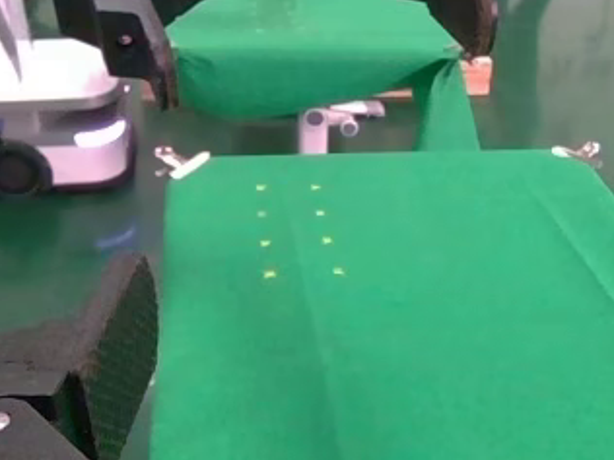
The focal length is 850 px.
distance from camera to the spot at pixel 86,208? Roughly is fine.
Around 189 cm.
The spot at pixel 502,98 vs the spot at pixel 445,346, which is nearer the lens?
The spot at pixel 445,346.
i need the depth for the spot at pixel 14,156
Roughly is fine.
Around 187 cm.
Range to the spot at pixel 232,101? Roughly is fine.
Around 145 cm.
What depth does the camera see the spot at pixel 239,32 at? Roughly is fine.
Around 147 cm.
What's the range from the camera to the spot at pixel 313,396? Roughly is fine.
Around 74 cm.
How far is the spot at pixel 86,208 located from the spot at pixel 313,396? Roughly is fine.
Around 126 cm.
